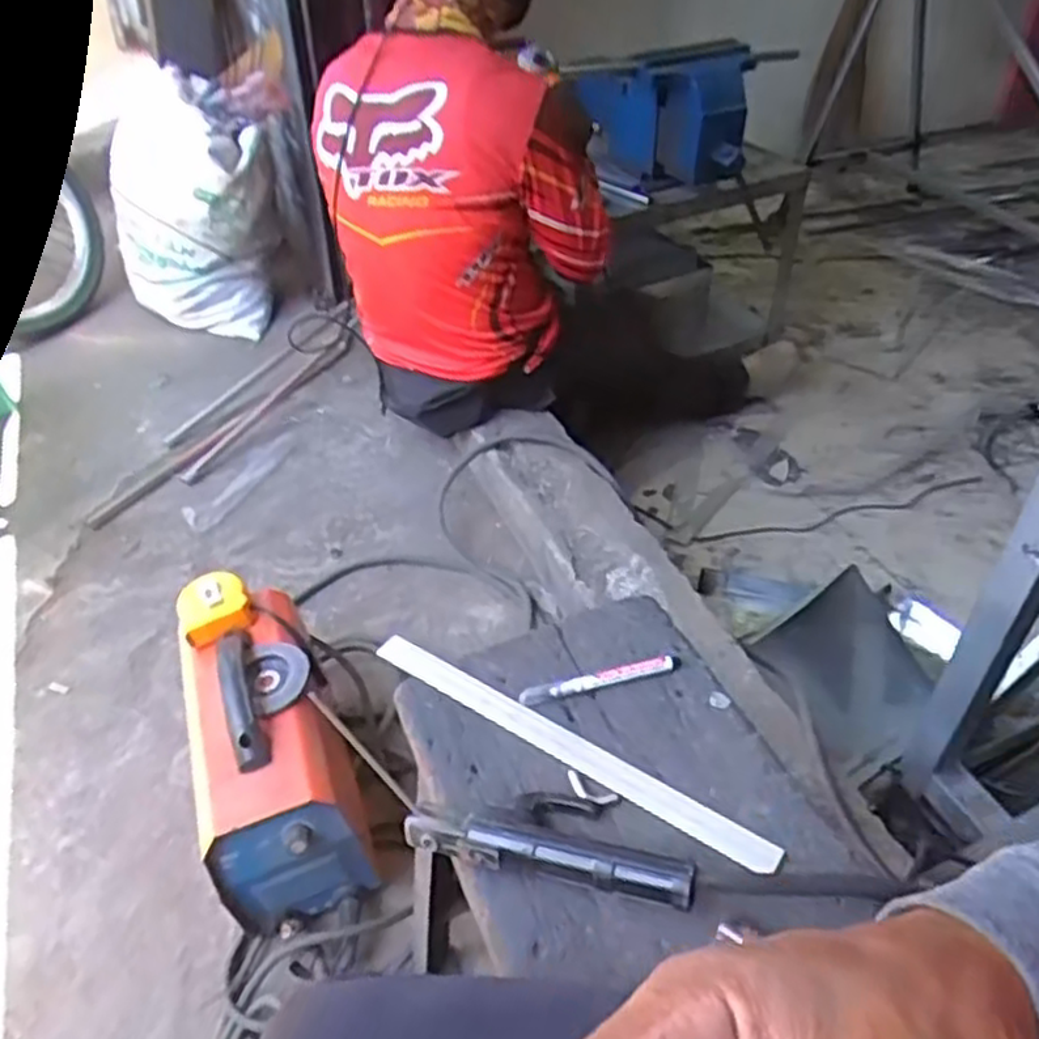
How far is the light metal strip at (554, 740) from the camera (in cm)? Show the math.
Opposite edges: (380, 645), (780, 868)
True span across the line of sight ≈ 35.4 cm
Span in pixels = √((780 - 380)² + (868 - 645)²) = 458 px
Focal length ≈ 860 px
Depth = focal length · true span / span in pixels = 860 · 35.4 / 458 = 66.5 cm
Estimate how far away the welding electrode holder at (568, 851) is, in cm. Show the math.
Opposite edges: (408, 816), (696, 888)
True span across the line of sight ≈ 20.2 cm
Span in pixels = √((696 - 408)² + (888 - 816)²) = 297 px
Depth = focal length · true span / span in pixels = 860 · 20.2 / 297 = 58.5 cm
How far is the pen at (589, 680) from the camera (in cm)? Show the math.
Opposite edges: (518, 700), (680, 661)
True span across the line of sight ≈ 13.6 cm
Span in pixels = √((680 - 518)² + (700 - 661)²) = 167 px
Depth = focal length · true span / span in pixels = 860 · 13.6 / 167 = 70.0 cm
